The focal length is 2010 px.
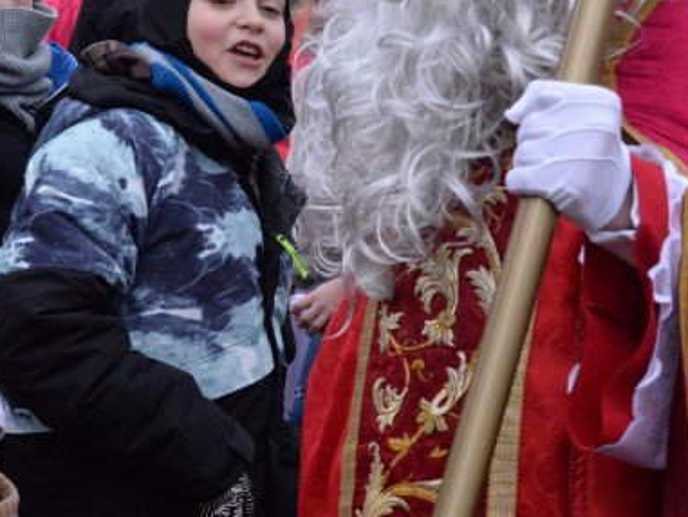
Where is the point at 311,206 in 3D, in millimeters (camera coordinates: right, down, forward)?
(-50, -78, 3076)

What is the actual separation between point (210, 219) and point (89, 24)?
4.77 feet

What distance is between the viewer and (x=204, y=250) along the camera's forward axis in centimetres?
361

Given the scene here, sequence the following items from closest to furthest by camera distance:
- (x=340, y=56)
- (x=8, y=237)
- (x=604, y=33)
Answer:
(x=604, y=33)
(x=340, y=56)
(x=8, y=237)

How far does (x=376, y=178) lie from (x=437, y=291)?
0.60ft

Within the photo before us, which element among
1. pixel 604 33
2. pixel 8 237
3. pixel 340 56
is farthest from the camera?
pixel 8 237

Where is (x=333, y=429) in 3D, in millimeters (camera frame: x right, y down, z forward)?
(-16, 254, 2990)

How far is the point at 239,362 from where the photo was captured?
3.68 metres

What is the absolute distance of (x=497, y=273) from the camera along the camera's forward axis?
274 centimetres

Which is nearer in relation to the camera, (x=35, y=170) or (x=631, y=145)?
(x=631, y=145)

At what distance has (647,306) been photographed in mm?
2596

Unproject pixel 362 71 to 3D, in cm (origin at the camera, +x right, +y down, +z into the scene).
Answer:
(3, -27, 289)

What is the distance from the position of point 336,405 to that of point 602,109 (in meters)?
0.77

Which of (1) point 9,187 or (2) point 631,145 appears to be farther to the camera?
(1) point 9,187

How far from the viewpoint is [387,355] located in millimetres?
2875

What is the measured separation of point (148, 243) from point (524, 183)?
133cm

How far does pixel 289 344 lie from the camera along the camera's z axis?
13.4 ft

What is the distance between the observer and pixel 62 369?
3.39 m

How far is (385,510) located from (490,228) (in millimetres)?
417

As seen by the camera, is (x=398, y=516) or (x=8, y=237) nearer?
(x=398, y=516)

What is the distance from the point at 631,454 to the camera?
2486 mm

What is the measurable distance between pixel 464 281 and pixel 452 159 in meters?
0.17

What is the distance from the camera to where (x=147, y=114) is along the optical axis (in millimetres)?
3605
